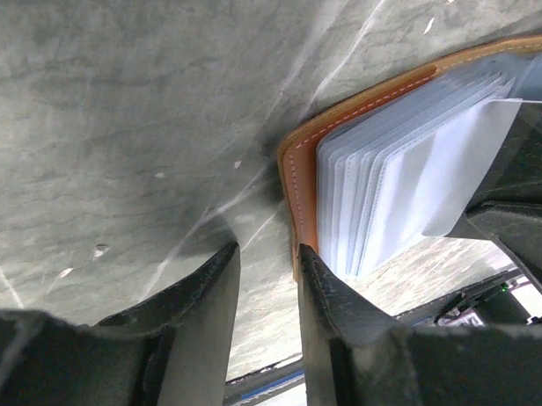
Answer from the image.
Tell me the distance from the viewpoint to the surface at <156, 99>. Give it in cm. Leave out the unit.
8.6
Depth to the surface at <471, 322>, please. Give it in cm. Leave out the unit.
56.1
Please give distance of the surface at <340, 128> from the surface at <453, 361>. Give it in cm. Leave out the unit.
9.4
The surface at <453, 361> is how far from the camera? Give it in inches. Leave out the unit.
1.2
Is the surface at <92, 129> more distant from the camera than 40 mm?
yes
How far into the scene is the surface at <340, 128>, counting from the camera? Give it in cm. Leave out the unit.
11.7
